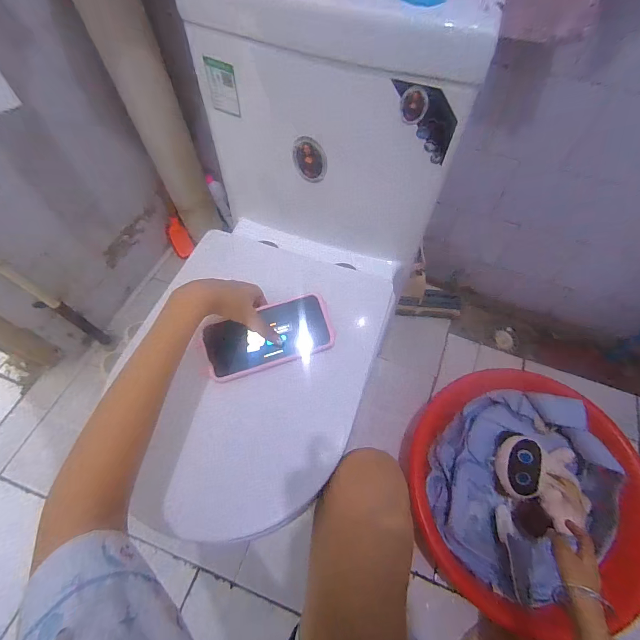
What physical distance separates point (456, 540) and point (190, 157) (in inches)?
43.98

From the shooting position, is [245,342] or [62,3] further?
[62,3]

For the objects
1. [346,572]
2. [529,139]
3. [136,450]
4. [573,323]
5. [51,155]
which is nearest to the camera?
[136,450]

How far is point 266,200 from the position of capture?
681 millimetres

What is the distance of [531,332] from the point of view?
1.03 metres

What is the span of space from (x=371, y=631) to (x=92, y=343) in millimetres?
991

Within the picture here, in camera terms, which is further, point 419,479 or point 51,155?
point 51,155

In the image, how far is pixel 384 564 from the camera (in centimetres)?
42.4

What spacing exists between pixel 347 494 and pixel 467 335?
2.533ft

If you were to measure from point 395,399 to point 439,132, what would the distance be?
68.1 cm

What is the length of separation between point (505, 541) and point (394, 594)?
407 mm

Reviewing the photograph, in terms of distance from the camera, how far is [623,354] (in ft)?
3.15

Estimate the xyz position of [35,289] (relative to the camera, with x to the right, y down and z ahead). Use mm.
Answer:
(-619, -67, 781)

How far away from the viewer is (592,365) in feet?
3.31

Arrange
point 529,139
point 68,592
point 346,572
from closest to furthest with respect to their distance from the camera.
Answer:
point 68,592, point 346,572, point 529,139

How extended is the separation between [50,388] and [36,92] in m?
0.70

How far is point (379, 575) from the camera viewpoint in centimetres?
42.1

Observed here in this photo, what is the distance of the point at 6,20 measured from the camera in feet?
2.10

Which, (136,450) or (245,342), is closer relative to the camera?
(136,450)

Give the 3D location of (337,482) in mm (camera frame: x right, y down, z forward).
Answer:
(24, 211, 439)

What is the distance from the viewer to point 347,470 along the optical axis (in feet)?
1.45

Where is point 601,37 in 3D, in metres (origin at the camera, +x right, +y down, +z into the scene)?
(0.424, -0.424, 0.498)

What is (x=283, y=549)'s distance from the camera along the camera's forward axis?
75.2cm
